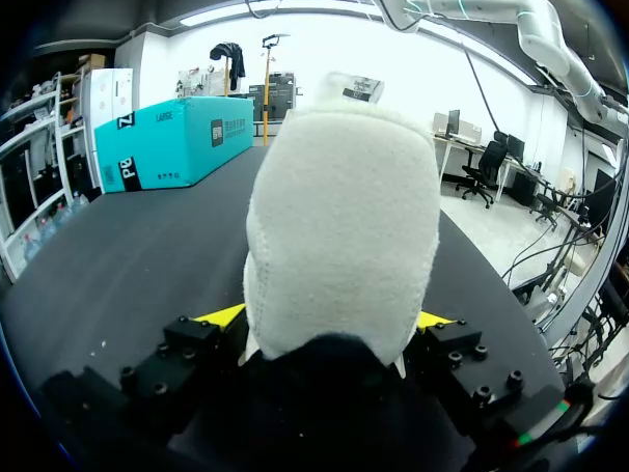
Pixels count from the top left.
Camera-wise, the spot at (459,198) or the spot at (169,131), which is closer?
In the depth comparison of the spot at (459,198) and the spot at (169,131), the closer one is the spot at (169,131).
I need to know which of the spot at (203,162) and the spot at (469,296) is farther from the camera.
Between the spot at (469,296) and the spot at (203,162), the one that lies farther from the camera is the spot at (203,162).
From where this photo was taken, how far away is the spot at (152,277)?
The spot at (152,277) sits 15.0 cm from the camera.
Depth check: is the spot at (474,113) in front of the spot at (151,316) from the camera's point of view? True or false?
False.
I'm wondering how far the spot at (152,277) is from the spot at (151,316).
As the crow flies, the spot at (151,316) to the spot at (152,277) is 4.6 cm.
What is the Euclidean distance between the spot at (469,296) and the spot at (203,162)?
In the real scene, the spot at (469,296) and the spot at (203,162) are separated by 44.5 cm, point to point.
